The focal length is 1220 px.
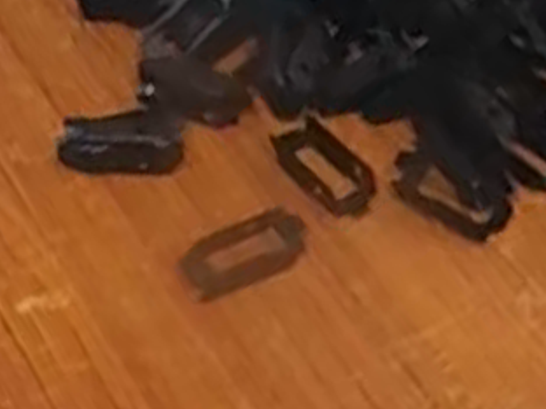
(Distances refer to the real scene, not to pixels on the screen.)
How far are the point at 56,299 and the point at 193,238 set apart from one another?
0.061 meters

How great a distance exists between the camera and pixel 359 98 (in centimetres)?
53.4

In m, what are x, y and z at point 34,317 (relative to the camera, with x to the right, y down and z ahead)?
(-0.090, 0.043, 0.457)

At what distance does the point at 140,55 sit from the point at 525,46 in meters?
0.170

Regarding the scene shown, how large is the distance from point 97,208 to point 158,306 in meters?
0.059

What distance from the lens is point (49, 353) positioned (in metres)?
0.446

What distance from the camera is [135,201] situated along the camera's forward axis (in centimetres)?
50.4

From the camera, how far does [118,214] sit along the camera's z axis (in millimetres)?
498

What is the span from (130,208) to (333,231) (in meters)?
0.083

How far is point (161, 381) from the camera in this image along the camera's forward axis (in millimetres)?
442

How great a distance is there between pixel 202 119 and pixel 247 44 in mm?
41

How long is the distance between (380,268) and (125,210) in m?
0.105

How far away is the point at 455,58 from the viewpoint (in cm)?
54.2

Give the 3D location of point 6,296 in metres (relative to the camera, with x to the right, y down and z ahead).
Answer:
(-0.102, 0.035, 0.461)

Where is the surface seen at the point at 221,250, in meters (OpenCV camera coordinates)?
(-0.021, 0.018, 0.483)

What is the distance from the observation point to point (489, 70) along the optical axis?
0.549 meters

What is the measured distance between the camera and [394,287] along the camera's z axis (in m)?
0.481

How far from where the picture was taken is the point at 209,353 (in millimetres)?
452
